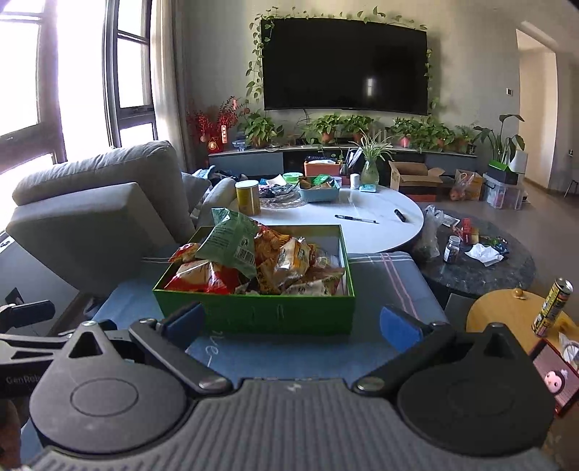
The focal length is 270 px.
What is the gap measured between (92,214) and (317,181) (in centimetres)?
78.2

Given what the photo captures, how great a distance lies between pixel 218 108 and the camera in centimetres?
199.6

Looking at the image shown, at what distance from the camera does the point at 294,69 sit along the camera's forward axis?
1.838m

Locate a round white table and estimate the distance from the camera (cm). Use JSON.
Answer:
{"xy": [380, 225], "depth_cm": 76.0}

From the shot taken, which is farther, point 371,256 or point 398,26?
point 398,26

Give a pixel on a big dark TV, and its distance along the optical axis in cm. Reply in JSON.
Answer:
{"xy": [344, 63], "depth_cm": 180.6}

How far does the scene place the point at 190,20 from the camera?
158.9 centimetres

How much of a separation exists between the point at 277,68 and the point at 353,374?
2196 millimetres

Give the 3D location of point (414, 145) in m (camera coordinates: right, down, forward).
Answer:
(1.017, -0.794, 1.985)

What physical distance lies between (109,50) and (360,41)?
186.7 cm

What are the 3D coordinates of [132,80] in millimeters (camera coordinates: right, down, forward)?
(-1136, -1133, 1404)

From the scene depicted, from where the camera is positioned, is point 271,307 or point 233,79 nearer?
point 271,307

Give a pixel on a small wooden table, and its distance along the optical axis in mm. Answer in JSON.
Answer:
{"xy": [503, 312], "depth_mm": 403}

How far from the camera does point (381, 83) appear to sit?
1.877 metres

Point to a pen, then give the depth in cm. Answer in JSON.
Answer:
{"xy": [356, 219], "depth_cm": 79.4}

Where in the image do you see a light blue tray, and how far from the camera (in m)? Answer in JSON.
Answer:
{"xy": [320, 194], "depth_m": 0.910}

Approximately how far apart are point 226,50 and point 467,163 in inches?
90.38

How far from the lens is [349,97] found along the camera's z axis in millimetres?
1948

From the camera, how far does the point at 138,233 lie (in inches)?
17.33

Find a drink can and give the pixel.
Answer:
[552,308]

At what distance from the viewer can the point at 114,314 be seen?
332mm

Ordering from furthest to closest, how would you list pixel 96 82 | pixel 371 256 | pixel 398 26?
pixel 398 26 → pixel 96 82 → pixel 371 256

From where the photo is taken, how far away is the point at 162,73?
1.530 m
